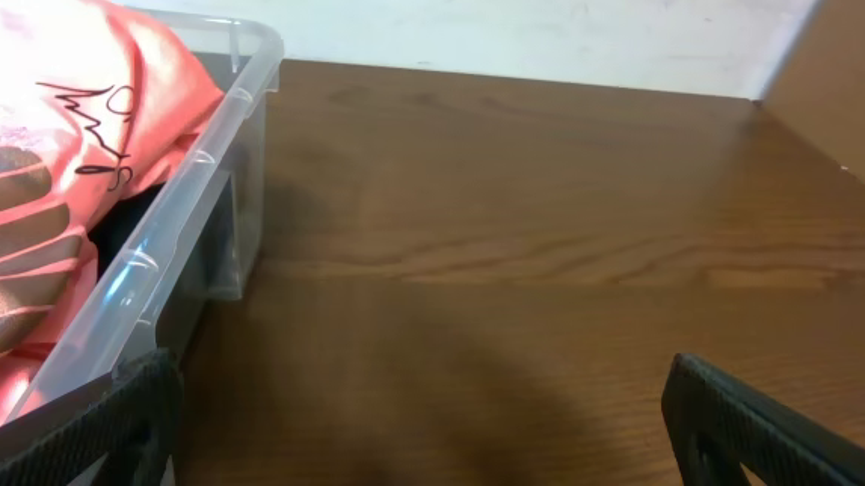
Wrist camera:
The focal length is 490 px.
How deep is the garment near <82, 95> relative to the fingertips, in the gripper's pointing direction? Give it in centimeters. About 9.3 cm.
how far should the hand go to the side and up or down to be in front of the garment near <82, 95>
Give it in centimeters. Left: 11.5 cm and up: 3.9 cm.
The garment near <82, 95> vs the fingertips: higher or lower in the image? Higher.
